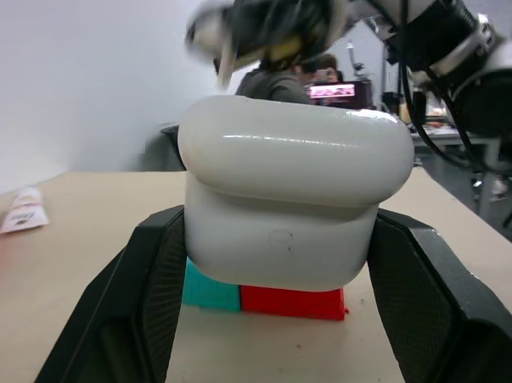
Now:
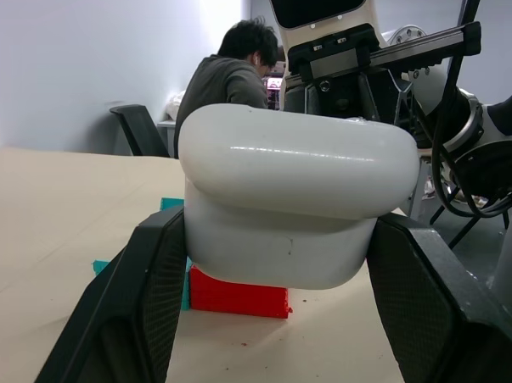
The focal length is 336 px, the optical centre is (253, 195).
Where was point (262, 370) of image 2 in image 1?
[319, 373]
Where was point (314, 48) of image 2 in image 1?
moved
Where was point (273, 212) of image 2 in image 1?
moved
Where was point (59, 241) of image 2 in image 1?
[116, 251]
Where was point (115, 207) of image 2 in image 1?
hidden
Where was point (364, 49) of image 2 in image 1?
moved
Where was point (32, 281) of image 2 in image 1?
hidden
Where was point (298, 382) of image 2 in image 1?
out of view
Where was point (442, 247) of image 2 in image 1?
on the gripper
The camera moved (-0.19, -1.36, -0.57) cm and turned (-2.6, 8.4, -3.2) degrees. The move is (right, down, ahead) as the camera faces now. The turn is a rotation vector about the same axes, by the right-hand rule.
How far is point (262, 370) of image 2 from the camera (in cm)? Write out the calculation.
Match in image 1: (319, 373)
Lens distortion: small
With the camera's turn undone = (319, 373) rotated by (2.6, -8.4, 3.2) degrees = (259, 353)
Parallax in y = 353 - 370 = -17 px
Pixels from centre = 353 - 195 = 158 px
Depth = (focal length * move down - pixels from centre * move ahead) / parallax = (336 * (-1.36) - 158 * (-0.57)) / (-17) = (-456.96 - (-90.06)) / (-17) = -366.9 / (-17) = 21.6 cm
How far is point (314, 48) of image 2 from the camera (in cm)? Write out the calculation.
Match in image 1: it moved, so can't triangulate
Depth ~ 15.3 cm
